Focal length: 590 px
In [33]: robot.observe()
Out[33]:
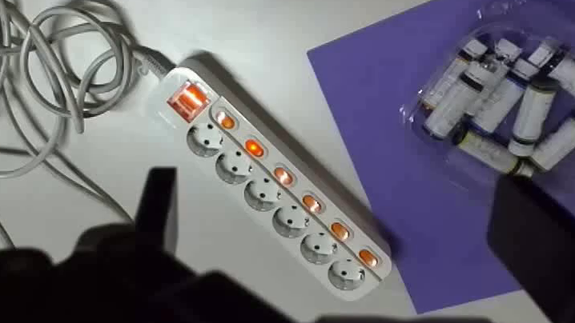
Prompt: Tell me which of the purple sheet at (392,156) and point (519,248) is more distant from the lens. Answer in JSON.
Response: {"answer": "purple sheet at (392,156)"}

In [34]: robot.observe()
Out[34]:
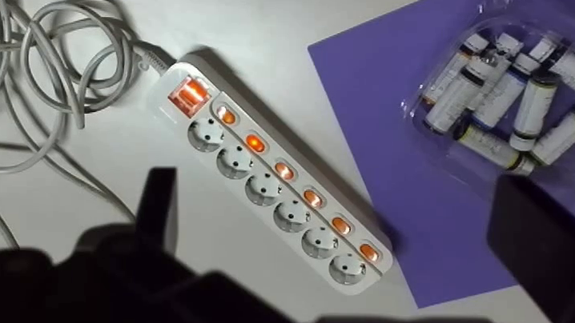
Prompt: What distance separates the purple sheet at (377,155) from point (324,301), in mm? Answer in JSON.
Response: {"answer_mm": 196}

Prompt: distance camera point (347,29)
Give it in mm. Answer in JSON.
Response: {"answer_mm": 586}

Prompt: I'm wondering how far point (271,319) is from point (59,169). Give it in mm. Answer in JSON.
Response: {"answer_mm": 642}

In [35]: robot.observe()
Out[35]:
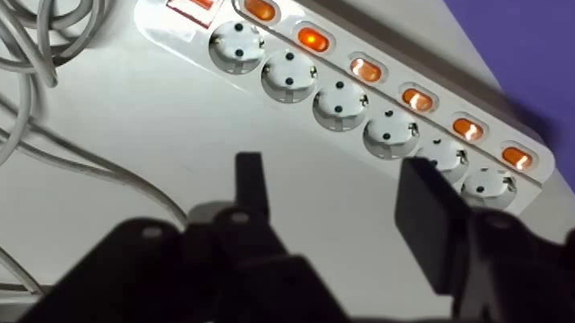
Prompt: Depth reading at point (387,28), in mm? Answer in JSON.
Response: {"answer_mm": 429}

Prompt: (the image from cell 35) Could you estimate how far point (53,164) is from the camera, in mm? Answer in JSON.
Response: {"answer_mm": 472}

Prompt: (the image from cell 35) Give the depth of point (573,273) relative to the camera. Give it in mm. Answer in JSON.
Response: {"answer_mm": 126}

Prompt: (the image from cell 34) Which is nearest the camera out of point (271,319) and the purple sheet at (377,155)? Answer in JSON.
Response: {"answer": "point (271,319)"}

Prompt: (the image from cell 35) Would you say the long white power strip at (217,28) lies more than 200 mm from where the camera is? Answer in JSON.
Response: {"answer": true}

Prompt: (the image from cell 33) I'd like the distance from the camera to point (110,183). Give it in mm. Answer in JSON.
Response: {"answer_mm": 682}

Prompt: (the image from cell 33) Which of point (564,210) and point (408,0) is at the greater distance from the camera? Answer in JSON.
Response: {"answer": "point (408,0)"}

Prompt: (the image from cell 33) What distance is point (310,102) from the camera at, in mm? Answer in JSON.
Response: {"answer_mm": 619}

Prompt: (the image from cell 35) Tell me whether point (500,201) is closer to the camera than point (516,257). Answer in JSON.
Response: {"answer": false}

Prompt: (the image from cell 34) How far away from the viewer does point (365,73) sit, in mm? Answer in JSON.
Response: {"answer_mm": 602}

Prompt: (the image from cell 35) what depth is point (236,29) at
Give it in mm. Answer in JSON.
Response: {"answer_mm": 408}

